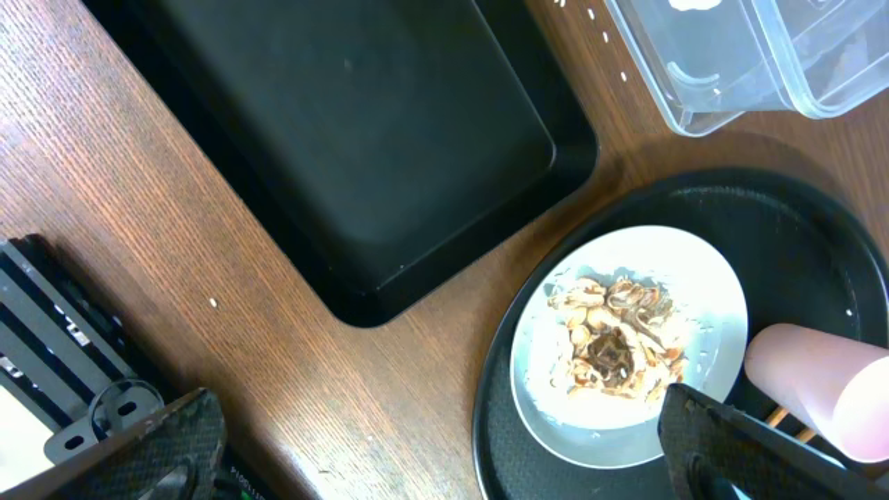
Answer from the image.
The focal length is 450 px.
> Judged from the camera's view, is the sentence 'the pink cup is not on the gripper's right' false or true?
false
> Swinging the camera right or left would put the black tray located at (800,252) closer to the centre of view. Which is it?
right
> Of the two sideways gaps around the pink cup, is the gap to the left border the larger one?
yes
